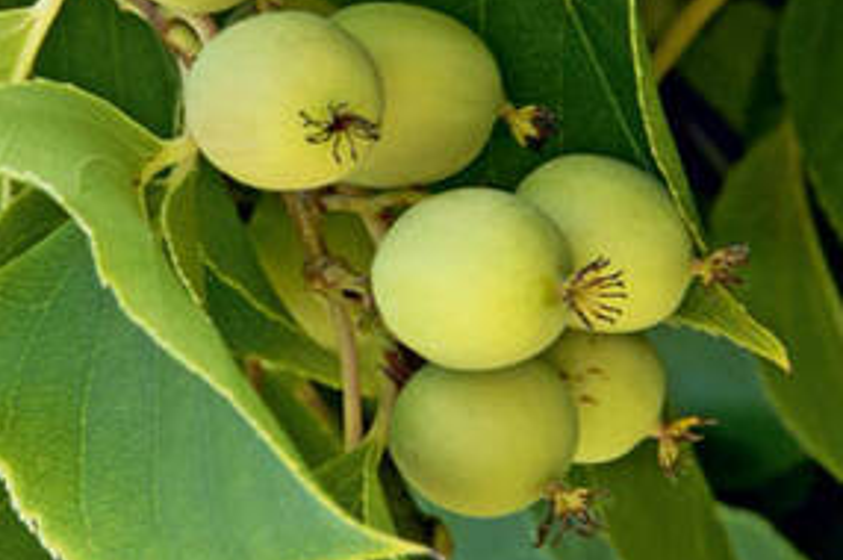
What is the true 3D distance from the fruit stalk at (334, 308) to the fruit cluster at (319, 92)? Approximately 3.9 centimetres
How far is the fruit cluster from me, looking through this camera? Approximately 37.4 centimetres
